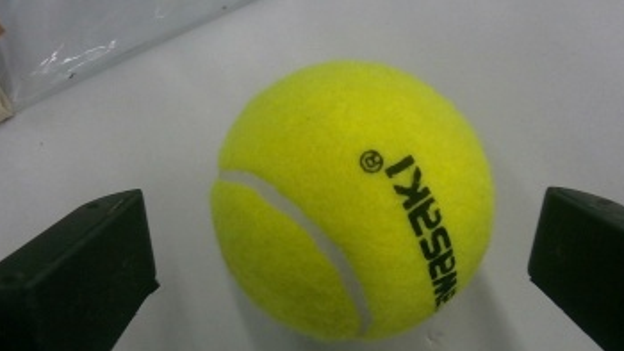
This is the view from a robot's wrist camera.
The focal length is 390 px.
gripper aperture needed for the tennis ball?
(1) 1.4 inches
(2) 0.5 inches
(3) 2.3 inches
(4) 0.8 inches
(3) 2.3 inches
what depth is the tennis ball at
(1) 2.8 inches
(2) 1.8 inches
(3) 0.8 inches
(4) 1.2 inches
(1) 2.8 inches
